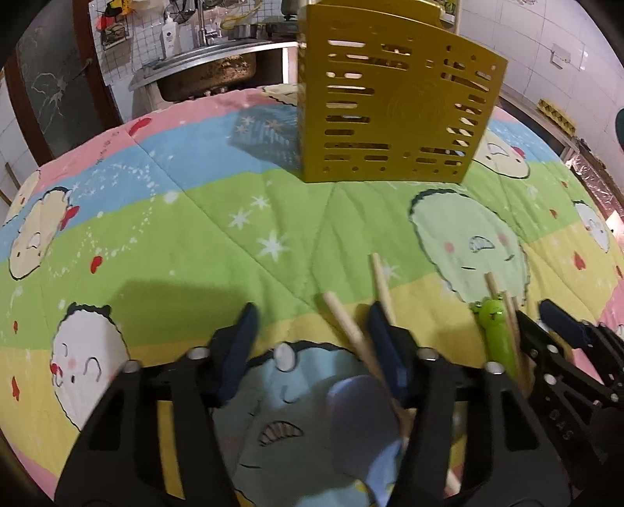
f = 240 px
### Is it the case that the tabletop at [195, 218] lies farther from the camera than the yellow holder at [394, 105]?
yes

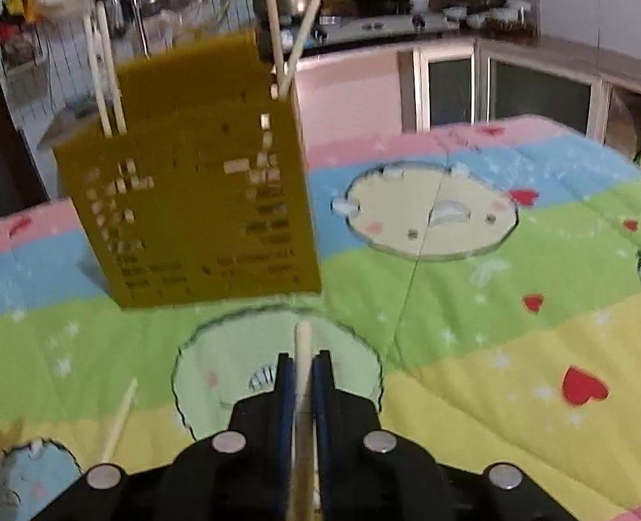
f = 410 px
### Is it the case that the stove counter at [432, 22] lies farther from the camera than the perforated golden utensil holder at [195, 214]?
yes

